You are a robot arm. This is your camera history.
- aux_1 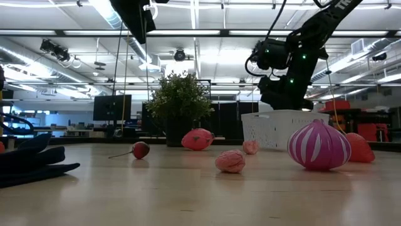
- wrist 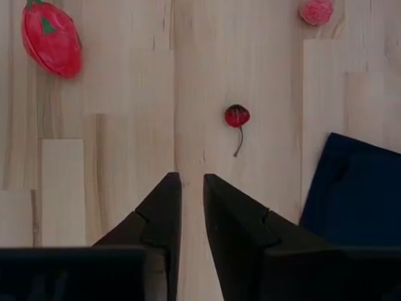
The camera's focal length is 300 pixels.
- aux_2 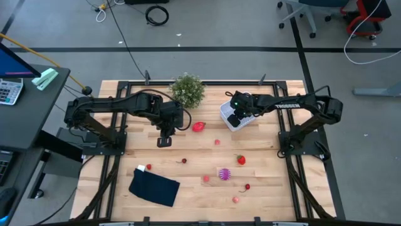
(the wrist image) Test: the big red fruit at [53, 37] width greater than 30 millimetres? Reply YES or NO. YES
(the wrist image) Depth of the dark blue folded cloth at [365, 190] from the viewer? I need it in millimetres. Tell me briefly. The dark blue folded cloth at [365, 190] appears at a camera distance of 314 millimetres.
